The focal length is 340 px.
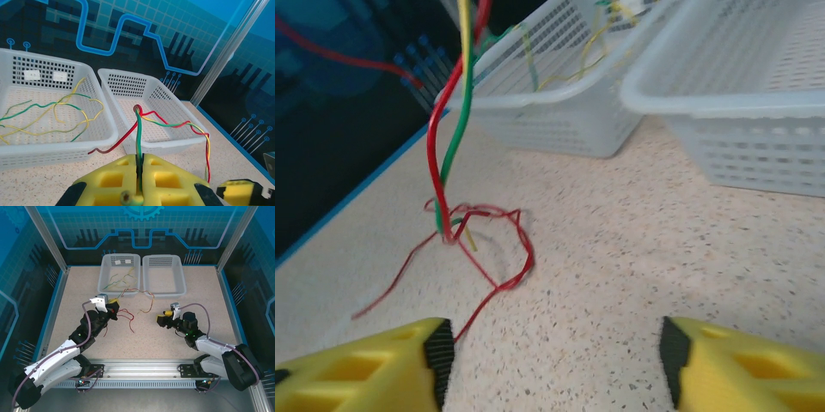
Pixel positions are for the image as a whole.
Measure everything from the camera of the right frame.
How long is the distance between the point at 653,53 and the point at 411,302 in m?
0.314

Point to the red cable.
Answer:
[432, 146]

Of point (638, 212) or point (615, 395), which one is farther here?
point (638, 212)

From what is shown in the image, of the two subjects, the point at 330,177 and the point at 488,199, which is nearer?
the point at 488,199

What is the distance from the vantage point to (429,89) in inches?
30.06

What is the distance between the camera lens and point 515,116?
1.156ft

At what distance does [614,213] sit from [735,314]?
0.127m

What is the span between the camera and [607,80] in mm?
271

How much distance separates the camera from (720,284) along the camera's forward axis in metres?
0.212

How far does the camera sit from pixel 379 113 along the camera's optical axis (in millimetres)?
704

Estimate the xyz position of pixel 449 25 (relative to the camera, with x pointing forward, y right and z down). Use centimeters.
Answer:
(76.7, -23.5, -42.2)

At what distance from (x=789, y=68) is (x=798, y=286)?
0.752 feet

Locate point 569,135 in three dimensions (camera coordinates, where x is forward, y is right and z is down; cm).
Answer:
(33.4, 1.8, -7.3)

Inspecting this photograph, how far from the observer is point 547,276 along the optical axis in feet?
0.928

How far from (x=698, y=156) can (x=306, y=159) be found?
27.30 inches

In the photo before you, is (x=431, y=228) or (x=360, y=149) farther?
(x=360, y=149)

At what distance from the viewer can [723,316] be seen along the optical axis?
198 mm

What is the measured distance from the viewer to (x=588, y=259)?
27.5 centimetres
